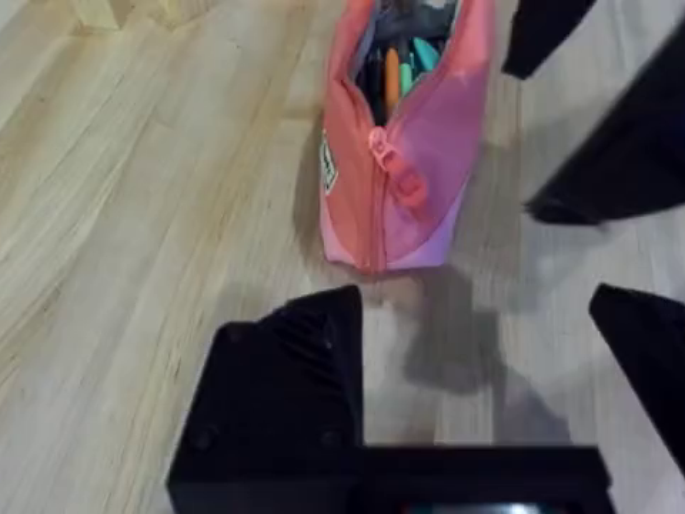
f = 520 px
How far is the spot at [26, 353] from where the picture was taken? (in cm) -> Looks like 29.2 cm.
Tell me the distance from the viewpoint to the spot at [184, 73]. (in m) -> The spot at [184, 73] sits about 0.407 m away.
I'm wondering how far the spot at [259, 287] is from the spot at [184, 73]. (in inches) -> Best guess: 7.7 in.
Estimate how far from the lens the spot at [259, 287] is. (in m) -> Estimated at 0.320 m.
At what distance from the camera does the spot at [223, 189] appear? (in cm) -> Maybe 35.5 cm.
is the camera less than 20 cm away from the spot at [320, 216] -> No.
